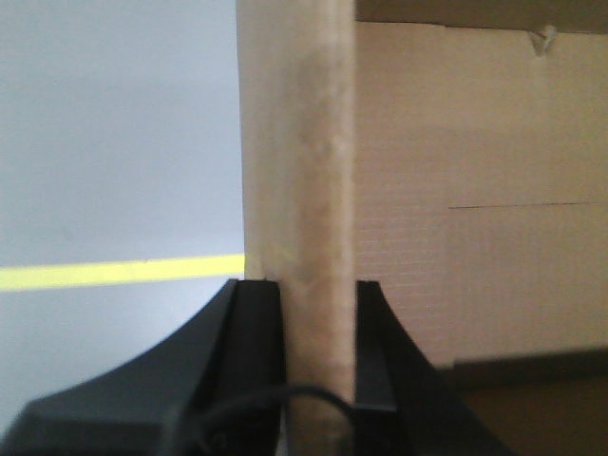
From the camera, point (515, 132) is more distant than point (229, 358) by two hundred sixty-five millimetres.
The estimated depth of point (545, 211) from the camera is three hundred forty-six millimetres.
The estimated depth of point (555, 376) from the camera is three hundred forty-one millimetres.
